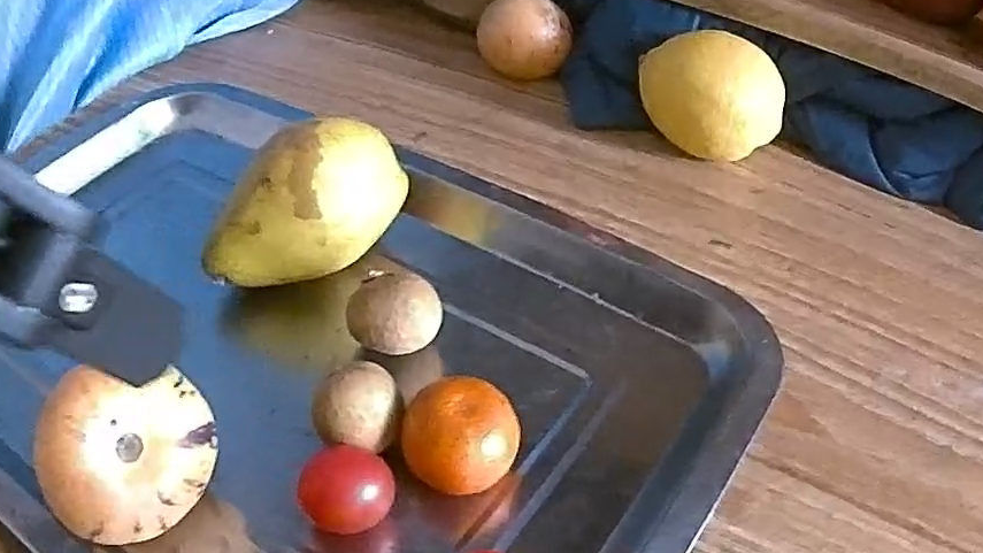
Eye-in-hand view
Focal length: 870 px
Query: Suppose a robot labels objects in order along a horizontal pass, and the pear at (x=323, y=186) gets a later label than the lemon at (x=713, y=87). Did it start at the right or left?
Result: Right.
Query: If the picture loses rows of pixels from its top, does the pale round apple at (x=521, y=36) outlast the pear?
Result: No.
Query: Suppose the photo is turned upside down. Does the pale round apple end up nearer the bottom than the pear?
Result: Yes.
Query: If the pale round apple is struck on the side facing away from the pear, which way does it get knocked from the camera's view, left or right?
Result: Left.
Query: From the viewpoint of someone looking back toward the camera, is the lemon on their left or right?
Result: Left.
